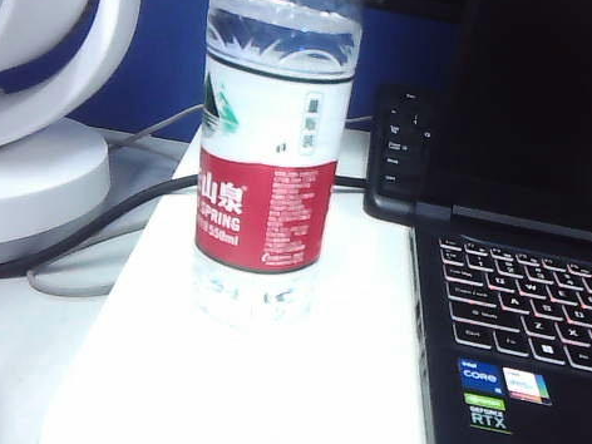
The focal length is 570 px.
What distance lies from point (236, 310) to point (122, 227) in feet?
0.55

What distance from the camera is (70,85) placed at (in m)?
0.38

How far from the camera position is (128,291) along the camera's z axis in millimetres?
274

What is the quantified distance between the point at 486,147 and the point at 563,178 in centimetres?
5.6

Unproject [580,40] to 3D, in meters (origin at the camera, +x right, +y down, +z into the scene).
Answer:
(0.166, -0.106, 0.324)

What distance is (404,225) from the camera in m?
0.38

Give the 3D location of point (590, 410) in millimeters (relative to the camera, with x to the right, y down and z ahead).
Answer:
(123, 79, 230)

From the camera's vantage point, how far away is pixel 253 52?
0.21 metres

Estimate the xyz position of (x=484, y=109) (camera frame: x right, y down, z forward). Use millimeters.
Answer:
(117, -70, 348)

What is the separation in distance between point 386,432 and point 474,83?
22.0cm

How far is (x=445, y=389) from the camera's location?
0.23m

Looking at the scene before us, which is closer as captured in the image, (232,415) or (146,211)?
(232,415)

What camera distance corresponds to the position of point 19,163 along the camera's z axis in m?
0.38

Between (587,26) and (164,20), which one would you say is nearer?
(587,26)

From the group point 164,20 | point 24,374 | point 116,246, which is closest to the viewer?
point 24,374

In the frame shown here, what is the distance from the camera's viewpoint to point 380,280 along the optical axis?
30.9cm

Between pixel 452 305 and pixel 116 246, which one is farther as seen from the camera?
pixel 116 246

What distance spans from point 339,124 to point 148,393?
13.0 centimetres

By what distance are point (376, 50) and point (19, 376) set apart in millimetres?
416

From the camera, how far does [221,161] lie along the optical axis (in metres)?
0.23

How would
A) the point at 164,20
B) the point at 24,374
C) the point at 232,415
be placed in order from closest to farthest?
the point at 232,415 → the point at 24,374 → the point at 164,20

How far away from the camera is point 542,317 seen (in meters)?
0.28

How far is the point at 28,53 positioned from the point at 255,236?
20.1 centimetres
